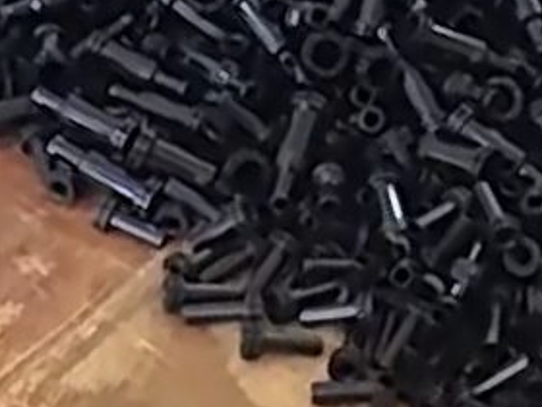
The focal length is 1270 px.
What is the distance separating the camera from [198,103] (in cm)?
67.5

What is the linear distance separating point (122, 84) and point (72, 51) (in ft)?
0.118

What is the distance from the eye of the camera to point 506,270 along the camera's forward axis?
603 mm

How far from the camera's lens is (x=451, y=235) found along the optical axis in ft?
1.982

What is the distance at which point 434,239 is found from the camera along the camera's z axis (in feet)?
1.989

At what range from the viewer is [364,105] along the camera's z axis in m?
0.661

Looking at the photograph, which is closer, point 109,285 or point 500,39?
point 109,285

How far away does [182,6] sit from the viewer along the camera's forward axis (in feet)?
2.276

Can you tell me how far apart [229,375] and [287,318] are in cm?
4.1

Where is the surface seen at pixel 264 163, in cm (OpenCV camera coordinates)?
(-0.3, -2.0, 64.2)

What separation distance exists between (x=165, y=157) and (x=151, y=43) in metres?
0.088

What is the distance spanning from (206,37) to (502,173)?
182mm

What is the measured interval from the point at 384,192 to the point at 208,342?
0.387 feet

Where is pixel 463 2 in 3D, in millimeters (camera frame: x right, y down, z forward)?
(107, -111, 697)

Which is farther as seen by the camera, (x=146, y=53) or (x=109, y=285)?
(x=146, y=53)

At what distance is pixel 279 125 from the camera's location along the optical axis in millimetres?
654

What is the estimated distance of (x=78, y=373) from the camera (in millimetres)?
578

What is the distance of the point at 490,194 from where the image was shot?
0.610 m

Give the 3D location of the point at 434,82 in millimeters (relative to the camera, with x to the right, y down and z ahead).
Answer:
(88, -65, 677)

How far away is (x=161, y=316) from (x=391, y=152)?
0.146m
